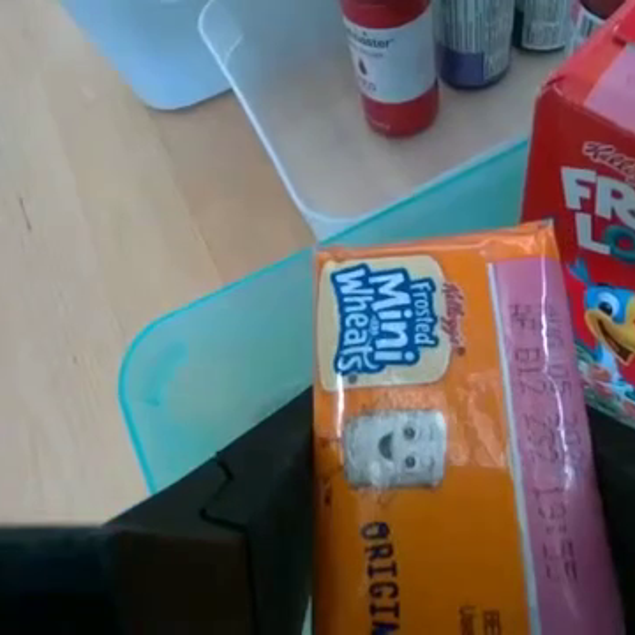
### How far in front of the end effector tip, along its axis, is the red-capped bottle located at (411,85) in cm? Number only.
15.7

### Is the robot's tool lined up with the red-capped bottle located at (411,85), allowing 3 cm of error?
no

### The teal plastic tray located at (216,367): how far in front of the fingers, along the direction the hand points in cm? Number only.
5.6

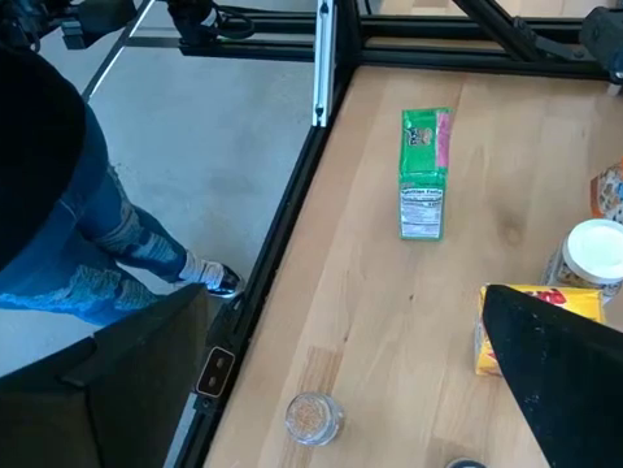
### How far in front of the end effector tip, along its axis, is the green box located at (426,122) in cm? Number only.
26.3

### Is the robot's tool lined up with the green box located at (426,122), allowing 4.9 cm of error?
no

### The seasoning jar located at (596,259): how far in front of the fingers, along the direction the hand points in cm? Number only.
16.6

